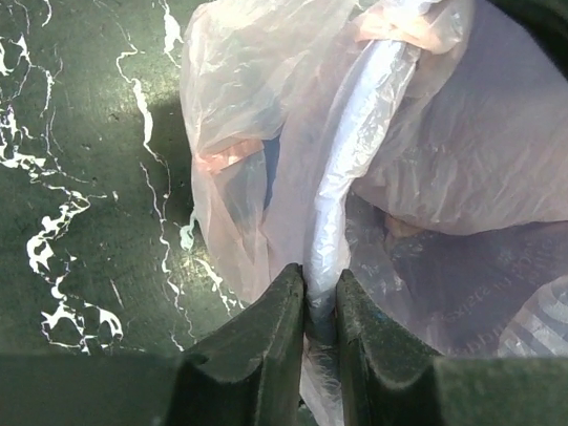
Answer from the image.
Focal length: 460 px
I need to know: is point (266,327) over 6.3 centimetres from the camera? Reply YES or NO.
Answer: YES.
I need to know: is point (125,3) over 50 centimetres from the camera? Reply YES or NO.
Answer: NO.
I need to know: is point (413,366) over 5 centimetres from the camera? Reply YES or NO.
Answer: YES.
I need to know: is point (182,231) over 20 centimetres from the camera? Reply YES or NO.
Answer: YES.
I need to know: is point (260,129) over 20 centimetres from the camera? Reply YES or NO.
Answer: NO.
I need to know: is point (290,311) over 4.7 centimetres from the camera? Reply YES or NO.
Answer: YES.
